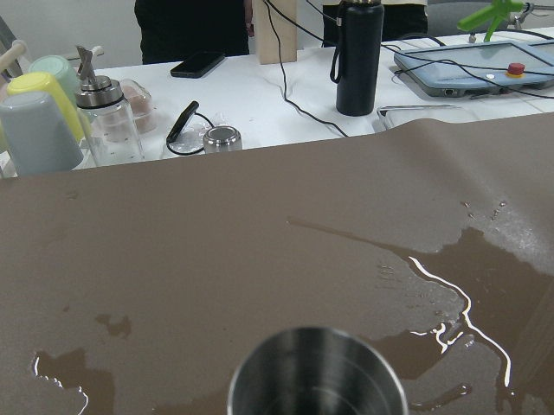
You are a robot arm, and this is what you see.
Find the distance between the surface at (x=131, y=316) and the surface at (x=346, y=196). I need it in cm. About 21.0cm.
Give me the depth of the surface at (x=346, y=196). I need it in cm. That's 37.3cm.
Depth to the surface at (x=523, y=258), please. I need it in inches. It's 11.9in away.
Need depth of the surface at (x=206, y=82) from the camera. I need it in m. The camera is 0.907m from the surface at (x=206, y=82).
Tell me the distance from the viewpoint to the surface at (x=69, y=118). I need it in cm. Looks like 50.5cm.
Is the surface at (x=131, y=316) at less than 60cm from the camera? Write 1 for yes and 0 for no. 1
